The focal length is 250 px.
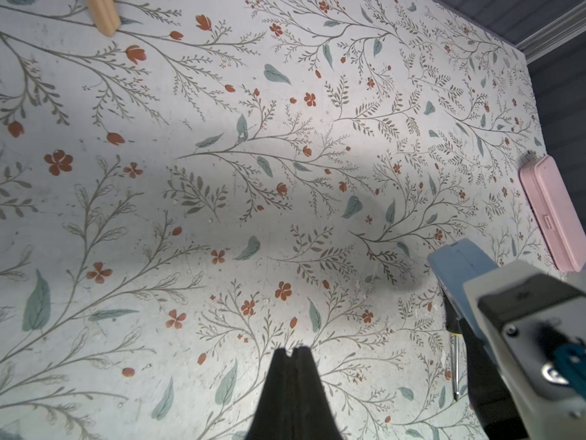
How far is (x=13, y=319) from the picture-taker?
150 millimetres

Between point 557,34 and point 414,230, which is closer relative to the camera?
point 414,230

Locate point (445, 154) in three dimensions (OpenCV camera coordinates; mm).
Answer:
(231, -92, 380)

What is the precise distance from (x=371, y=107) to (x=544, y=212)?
1.302 feet

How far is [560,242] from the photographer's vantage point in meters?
0.454

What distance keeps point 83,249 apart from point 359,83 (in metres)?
0.334

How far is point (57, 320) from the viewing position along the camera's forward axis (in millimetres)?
159

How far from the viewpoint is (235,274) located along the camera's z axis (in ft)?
0.701

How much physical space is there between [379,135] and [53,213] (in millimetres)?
333

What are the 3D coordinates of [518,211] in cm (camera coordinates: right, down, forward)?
(40.3, -1.4, 44.9)

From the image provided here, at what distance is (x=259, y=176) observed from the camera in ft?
0.782

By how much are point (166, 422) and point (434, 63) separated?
1.790 ft

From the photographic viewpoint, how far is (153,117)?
0.672 feet

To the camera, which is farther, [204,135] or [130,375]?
[204,135]

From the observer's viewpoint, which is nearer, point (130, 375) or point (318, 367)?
point (130, 375)

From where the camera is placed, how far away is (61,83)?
18.0 cm

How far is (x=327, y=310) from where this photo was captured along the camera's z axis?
0.248m

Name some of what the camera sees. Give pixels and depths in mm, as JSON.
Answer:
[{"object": "pink case", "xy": [553, 213], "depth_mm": 448}, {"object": "floral mat", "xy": [166, 228], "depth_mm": 196}]
